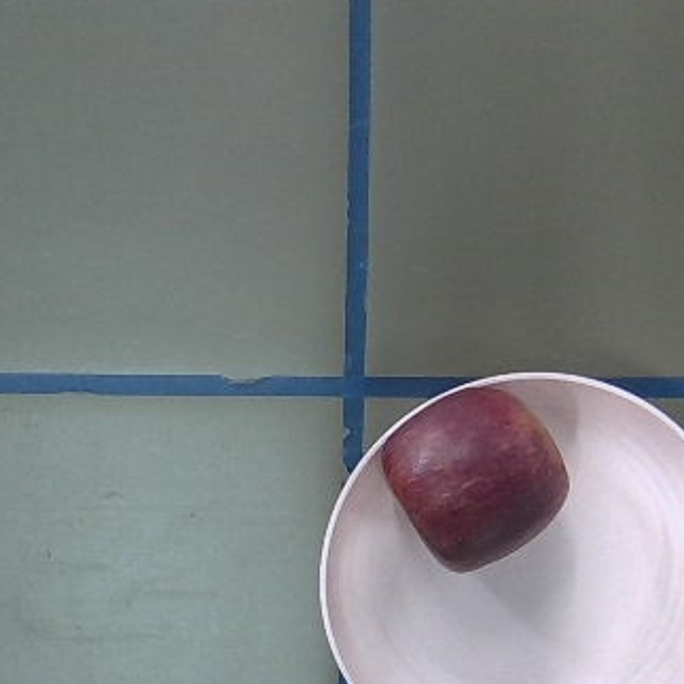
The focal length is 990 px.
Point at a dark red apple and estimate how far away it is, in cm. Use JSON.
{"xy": [475, 477], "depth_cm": 40.3}
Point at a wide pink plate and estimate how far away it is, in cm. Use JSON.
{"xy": [589, 661], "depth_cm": 49.2}
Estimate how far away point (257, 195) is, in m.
0.462
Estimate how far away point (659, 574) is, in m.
0.483
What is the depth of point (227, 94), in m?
0.454
